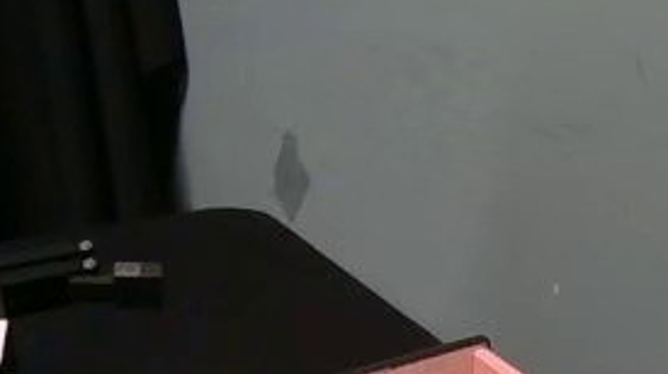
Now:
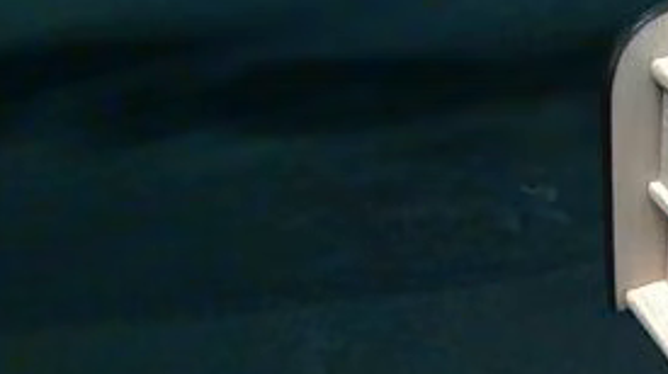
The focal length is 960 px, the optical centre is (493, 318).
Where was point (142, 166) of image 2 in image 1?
out of view
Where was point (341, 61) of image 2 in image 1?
out of view
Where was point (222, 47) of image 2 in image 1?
out of view
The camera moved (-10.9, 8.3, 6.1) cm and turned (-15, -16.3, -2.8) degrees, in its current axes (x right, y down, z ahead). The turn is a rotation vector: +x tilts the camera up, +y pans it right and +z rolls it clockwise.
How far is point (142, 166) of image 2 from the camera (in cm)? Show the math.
In image 1: out of view, so can't triangulate
Depth ≈ 39.5 cm
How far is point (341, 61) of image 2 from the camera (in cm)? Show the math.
In image 1: out of view, so can't triangulate
Depth ≈ 45.1 cm
